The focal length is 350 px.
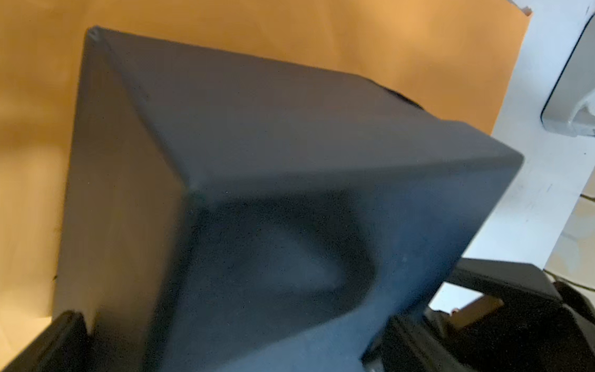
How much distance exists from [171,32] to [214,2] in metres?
0.023

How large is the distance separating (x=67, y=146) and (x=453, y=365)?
135 millimetres

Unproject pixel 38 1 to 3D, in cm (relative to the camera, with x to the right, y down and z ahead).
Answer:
(-8.6, -5.7, 9.8)

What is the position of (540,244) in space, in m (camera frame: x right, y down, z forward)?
(0.364, 0.077, 0.629)

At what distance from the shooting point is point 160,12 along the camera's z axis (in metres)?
0.125

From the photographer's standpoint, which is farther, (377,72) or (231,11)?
(377,72)

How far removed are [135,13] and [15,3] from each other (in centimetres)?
3.9

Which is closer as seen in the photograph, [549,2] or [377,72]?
[377,72]

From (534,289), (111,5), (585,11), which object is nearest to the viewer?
(111,5)

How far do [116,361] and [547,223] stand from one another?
66.6 centimetres

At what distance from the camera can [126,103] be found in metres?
0.074

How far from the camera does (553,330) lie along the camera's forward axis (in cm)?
19.9

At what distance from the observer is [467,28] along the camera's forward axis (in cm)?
27.2

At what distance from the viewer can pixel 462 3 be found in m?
0.257

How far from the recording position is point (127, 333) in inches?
2.98

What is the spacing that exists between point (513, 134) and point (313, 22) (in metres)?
0.306

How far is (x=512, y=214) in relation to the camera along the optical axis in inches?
19.25

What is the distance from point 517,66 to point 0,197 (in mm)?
400

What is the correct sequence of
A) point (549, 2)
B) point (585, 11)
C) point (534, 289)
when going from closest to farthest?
point (534, 289) → point (549, 2) → point (585, 11)

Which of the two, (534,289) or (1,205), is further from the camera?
(534,289)

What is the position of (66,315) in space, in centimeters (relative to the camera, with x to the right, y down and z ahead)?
(-5.9, 3.1, 8.7)

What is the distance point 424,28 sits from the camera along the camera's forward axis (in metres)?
0.239

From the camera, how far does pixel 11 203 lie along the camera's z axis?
0.118 metres
